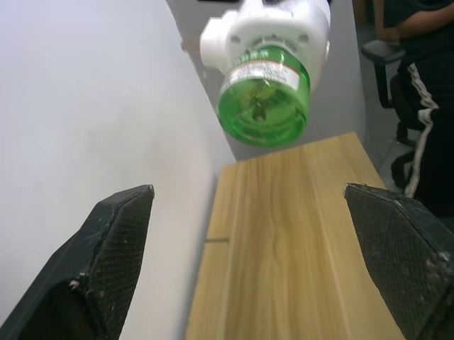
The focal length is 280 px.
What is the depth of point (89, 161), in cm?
30.1
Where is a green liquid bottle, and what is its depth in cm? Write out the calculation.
Location: (265, 90)
Opposite edges: (257, 145), (273, 46)
Size in the image = √((273 - 257)² + (145 - 46)²) = 100 px
Actual size ≈ 4.7 cm
Distance = focal length · actual size / size in the image = 280 · 4.7 / 100 = 13.2 cm
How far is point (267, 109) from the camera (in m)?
0.128
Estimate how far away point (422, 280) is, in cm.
6.3
